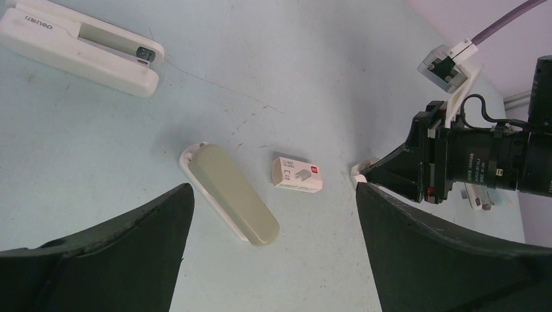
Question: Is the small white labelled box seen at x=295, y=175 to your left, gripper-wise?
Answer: nope

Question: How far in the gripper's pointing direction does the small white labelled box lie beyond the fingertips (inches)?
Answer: 3.7 inches

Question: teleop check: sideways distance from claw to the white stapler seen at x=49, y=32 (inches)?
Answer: left by 6.4 inches

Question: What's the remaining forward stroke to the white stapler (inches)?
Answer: 4.5 inches

